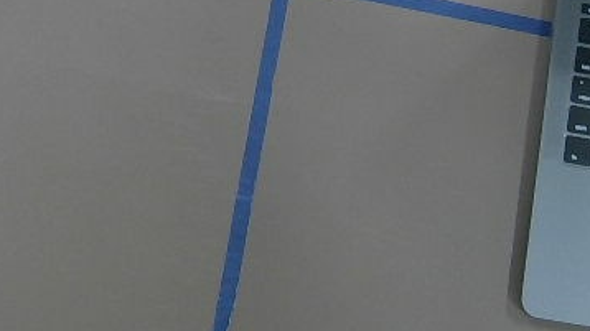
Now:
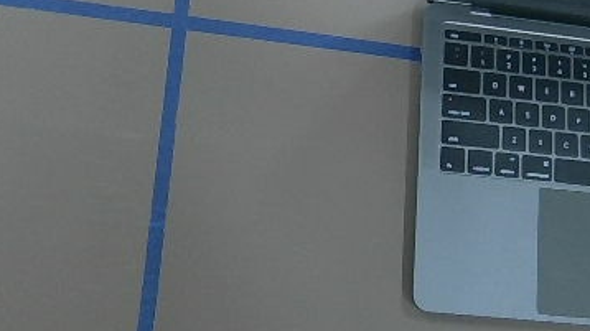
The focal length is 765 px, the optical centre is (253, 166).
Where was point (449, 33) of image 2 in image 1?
[586, 8]
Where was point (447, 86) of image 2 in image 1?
[579, 67]
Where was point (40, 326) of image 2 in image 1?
[113, 298]
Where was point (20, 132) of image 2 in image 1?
[105, 86]
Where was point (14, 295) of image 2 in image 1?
[87, 262]
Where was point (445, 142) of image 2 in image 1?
[571, 131]
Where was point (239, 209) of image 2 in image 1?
[335, 188]
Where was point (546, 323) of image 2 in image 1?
out of view
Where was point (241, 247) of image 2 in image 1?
[334, 230]
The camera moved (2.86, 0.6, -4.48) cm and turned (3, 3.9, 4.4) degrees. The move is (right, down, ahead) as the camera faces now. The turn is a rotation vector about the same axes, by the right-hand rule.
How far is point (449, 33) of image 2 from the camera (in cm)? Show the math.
Match in image 1: (586, 8)
Lens distortion: small
Without the rotation = (586, 8) rotated by (-3, -3.9, -4.4) degrees = (512, 31)
Shift in x = 512 - 449 = 63 px
Pixels from centre = 512 - 253 = 259 px
Depth = (focal length * move right - pixels from centre * move ahead) / shift = (765 * 2.86 - 259 * (-4.48)) / 63 = (2187.9 - (-1160.32)) / 63 = 3348.22 / 63 = 53.1 cm
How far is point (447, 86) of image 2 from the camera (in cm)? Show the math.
Match in image 1: (579, 67)
Lens distortion: small
Without the rotation = (579, 67) rotated by (-3, -3.9, -4.4) degrees = (511, 88)
Shift in x = 511 - 447 = 64 px
Pixels from centre = 511 - 253 = 258 px
Depth = (focal length * move right - pixels from centre * move ahead) / shift = (765 * 2.86 - 258 * (-4.48)) / 64 = (2187.9 - (-1155.84)) / 64 = 3343.74 / 64 = 52.2 cm
